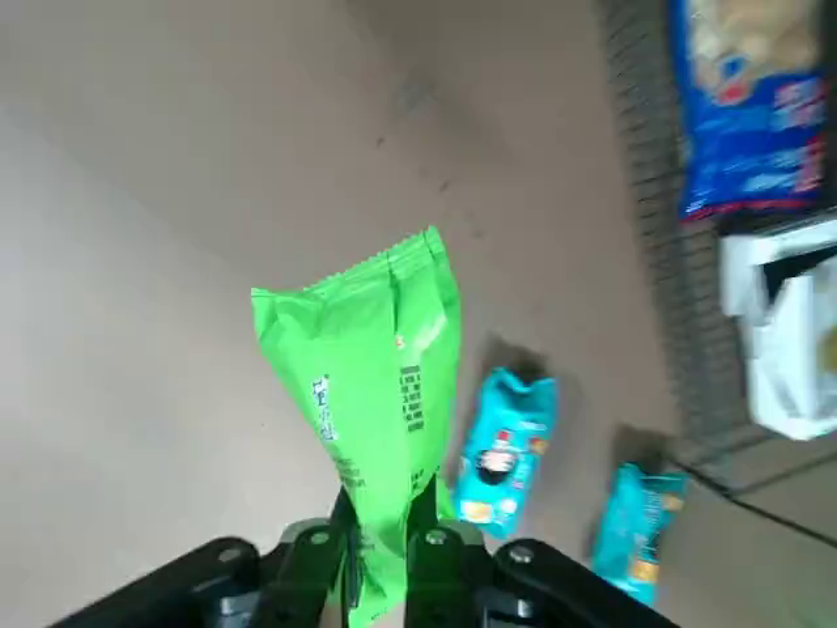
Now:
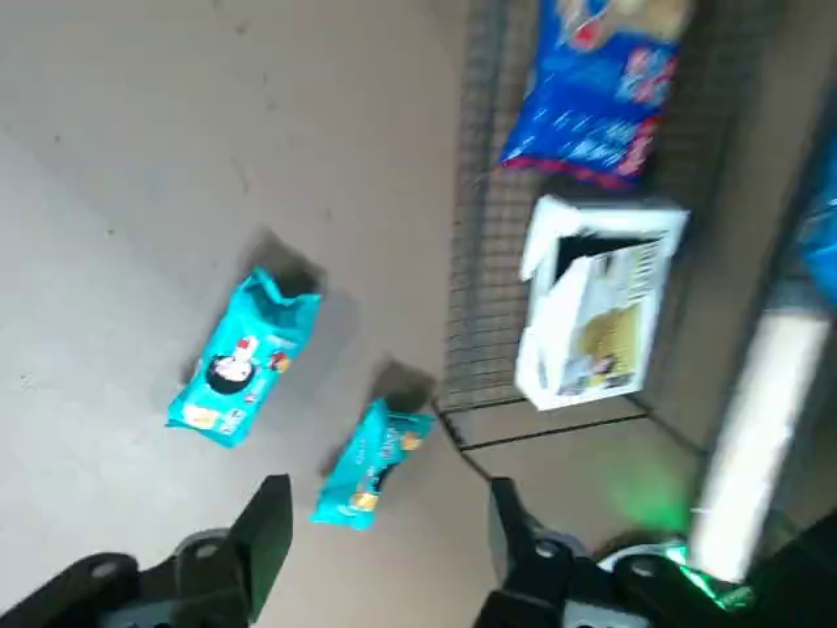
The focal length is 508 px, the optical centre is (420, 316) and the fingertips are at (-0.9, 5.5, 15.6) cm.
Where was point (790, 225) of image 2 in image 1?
out of view
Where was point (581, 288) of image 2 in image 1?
[804, 305]
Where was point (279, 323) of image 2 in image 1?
[528, 410]
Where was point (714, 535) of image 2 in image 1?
out of view
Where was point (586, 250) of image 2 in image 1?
[793, 269]
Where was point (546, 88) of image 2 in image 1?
[707, 145]
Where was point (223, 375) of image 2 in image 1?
[490, 467]
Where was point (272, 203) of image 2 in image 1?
[493, 309]
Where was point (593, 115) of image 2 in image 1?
[758, 152]
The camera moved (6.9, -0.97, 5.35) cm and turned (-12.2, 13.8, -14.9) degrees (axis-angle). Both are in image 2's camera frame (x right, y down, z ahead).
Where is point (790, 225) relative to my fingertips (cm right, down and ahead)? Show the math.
Same point in image 1: out of view, so can't triangulate
Estimated depth ≈ 23.9 cm
Right of the camera ≈ 17.6 cm
Down from the camera ≈ -4.3 cm
From the fingertips = (right, down, depth) − fingertips = (17.6, -4.3, 23.9) − (-0.9, 5.5, 15.6) = (18.5, -9.8, 8.3) cm
Is that point where the fingertips would close? no
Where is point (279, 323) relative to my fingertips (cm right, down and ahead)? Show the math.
Same point in image 1: (528, 410)
Lens distortion: small
Corrected for the turn = (528, 410) rotated by (12.2, -13.8, 14.9) degrees = (391, 309)
Shift in x = 391 − 279 = 112 px
Pixels from centre = 391 − 420 = -29 px
Depth = (focal length × move right − pixels from centre × move ahead) / shift = (508 × 6.9 − (-29) × 5.35) / 112 = (3505.2 − (-155.15)) / 112 = 3660.35 / 112 = 32.7 cm
Right of the camera = (x − centre x) × depth / focal length = (279 − 420) × 32.7 / 508 = -9.1 cm
Down from the camera = (y − centre y) × depth / focal length = (323 − 316) × 32.7 / 508 = 0.5 cm
From the fingertips = (right, down, depth) − fingertips = (-9.1, 0.5, 32.7) − (-0.9, 5.5, 15.6) = (-8.2, -5.0, 17.1) cm
Is that point where the fingertips would close? no
